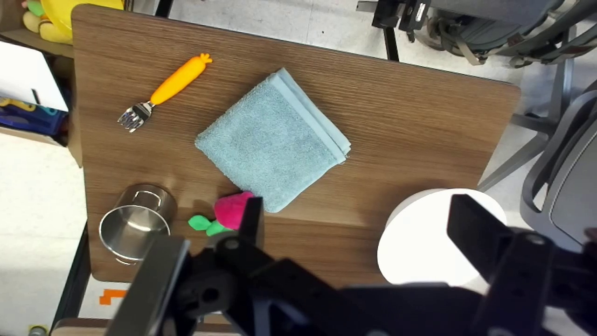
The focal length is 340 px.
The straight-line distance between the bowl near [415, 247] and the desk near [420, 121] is 0.224 m.
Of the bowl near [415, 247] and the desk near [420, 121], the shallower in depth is the desk.
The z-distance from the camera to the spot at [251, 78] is 0.465 m.
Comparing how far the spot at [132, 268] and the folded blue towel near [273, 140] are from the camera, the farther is the spot at [132, 268].
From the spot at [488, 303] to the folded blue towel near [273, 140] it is 0.427 m.
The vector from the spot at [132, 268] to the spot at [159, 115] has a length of 0.306 m.
